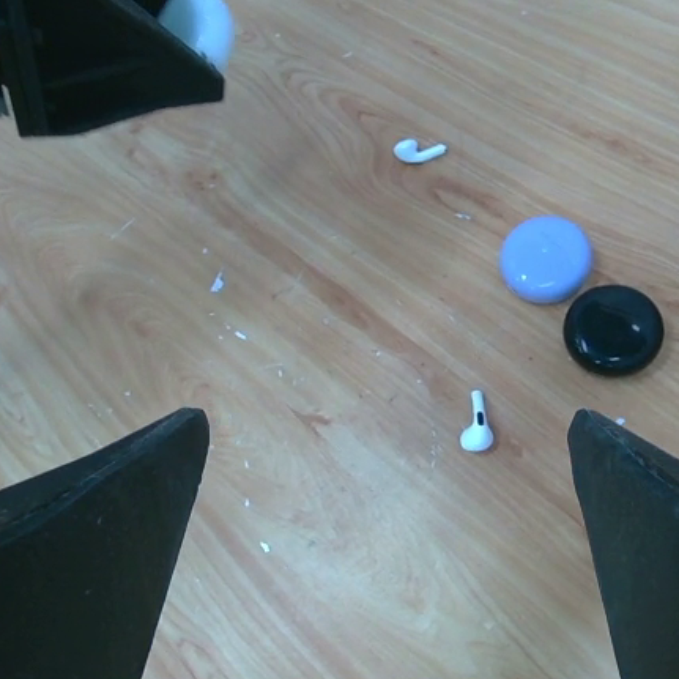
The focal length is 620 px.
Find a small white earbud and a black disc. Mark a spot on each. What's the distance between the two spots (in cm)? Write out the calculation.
Small white earbud: pixel (478, 437), depth ≈ 30.8 cm
Black disc: pixel (615, 333), depth ≈ 30.4 cm
Gap in the image plane ≈ 8.6 cm
Depth gap = 30.8 − 30.4 = 0.4 cm
Total distance = √(gap in the image plane² + depth gap²) = √(8.6² + 0.4²) = 8.6 cm
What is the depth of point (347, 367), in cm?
34.9
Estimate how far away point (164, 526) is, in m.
0.126
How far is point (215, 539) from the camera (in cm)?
32.9
